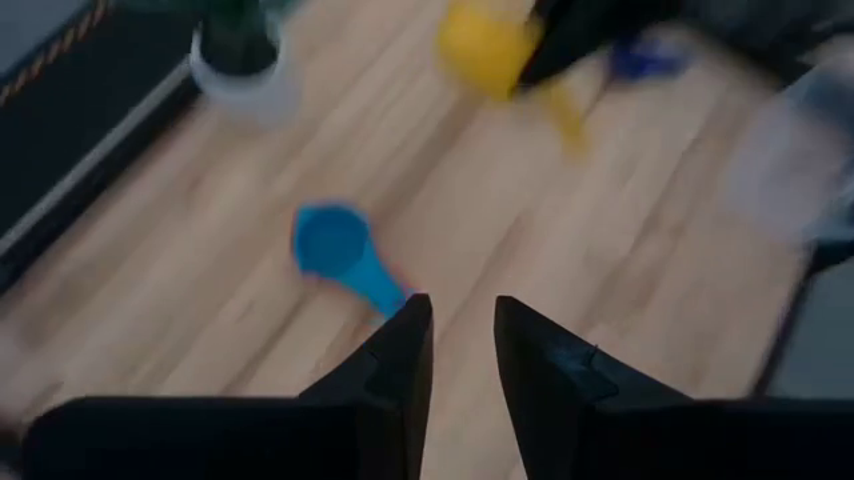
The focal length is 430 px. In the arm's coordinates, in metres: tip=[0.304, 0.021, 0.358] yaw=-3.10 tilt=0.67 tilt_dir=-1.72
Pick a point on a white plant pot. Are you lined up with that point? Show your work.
White plant pot: pixel (259, 95)
Where the gripper would land, going straight down: (389, 367)
Error right in the image ≈ -0.145 m
Error up in the image ≈ 0.269 m
Image right, in the arm's axes = (cos(yaw), sin(yaw)) = (cos(-3.10), sin(-3.10)) = (-0.999, -0.042)
Image up, in the arm's axes = (-sin(yaw), cos(yaw)) = (0.042, -0.999)
Move = error right · image right + error up · image up = -0.145 · (-0.999, -0.042) + 0.269 · (0.042, -0.999) = (0.156, -0.263) m
New position = tip + move = (0.304, 0.021) + (0.156, -0.263) = (0.460, -0.242) m
Distance to move = √(0.156² + (-0.263)²) = 0.306 m
Lined up (within 0.02 m)? 0.306 ≥ 0.02, so no
